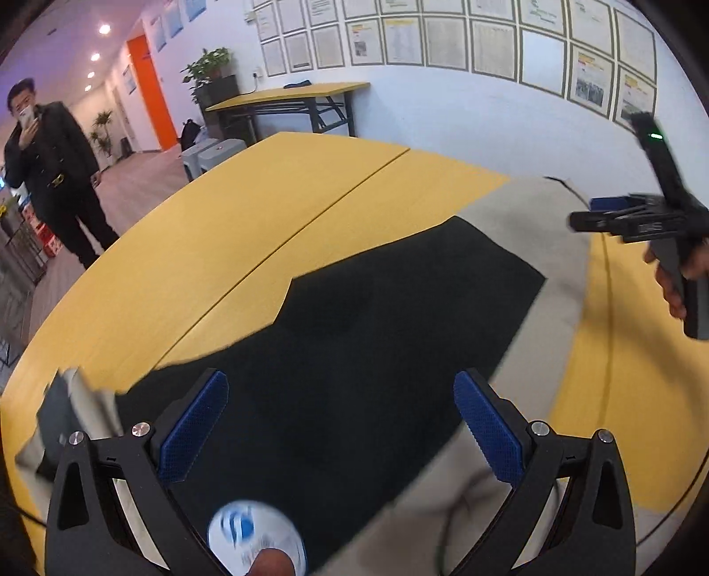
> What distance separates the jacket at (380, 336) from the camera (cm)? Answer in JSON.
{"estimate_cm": 21.2}
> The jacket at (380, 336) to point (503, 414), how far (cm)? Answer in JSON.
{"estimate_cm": 14.2}
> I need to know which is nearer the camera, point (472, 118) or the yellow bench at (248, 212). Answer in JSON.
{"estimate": "yellow bench at (248, 212)"}
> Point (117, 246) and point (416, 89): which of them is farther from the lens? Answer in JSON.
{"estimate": "point (416, 89)"}
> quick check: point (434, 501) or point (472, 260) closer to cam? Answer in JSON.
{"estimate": "point (434, 501)"}
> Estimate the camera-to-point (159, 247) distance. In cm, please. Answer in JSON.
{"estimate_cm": 38.3}
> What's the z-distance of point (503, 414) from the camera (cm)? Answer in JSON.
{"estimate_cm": 7.2}
